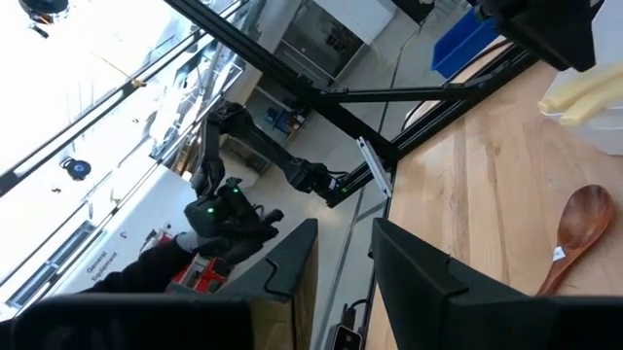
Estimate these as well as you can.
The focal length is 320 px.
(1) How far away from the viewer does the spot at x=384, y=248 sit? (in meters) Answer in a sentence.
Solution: The distance from the camera to the spot at x=384, y=248 is 0.089 m.
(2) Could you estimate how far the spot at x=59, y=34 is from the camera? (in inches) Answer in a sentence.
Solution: The estimated depth of the spot at x=59, y=34 from the camera is 108.0 in.
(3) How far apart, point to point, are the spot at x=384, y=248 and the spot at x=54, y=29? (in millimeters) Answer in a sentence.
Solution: The 3D distance between the spot at x=384, y=248 and the spot at x=54, y=29 comes to 3657 mm.
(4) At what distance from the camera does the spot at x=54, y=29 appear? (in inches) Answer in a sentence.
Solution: Relative to the camera, the spot at x=54, y=29 sits at a depth of 105.5 in.
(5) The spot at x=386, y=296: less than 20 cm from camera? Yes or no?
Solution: Yes.
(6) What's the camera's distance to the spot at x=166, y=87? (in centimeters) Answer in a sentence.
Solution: In camera coordinates, the spot at x=166, y=87 has a depth of 496.9 cm.
